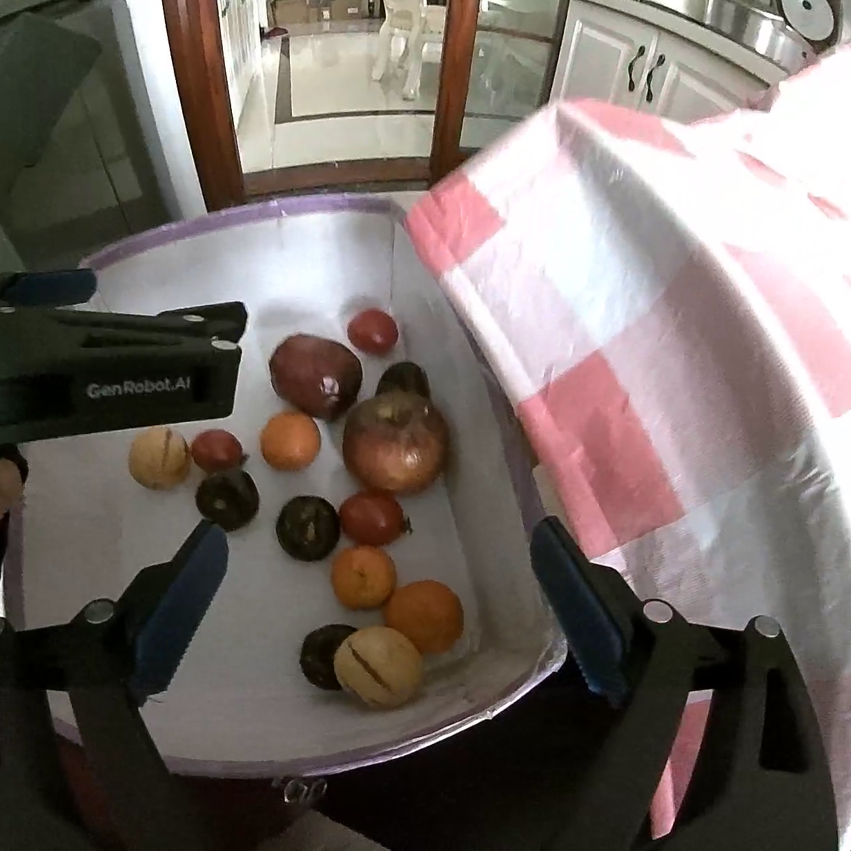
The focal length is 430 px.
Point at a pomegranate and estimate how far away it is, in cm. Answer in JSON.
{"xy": [396, 444], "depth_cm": 24.0}
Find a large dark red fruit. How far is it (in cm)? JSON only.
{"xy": [315, 377], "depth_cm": 27.6}
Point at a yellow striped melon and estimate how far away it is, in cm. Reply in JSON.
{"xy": [379, 667], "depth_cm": 17.7}
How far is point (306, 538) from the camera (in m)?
0.245
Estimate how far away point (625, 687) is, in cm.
5.4
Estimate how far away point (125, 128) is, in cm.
82.4
